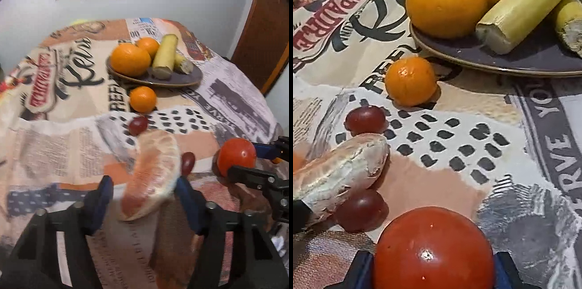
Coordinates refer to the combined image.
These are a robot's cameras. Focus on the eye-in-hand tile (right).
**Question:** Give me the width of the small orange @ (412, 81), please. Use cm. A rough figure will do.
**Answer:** About 4 cm.

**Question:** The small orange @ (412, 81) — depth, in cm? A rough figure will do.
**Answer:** About 20 cm.

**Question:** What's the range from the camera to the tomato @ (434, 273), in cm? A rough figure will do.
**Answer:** About 10 cm.

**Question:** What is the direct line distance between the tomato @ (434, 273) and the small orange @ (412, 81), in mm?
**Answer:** About 140 mm.

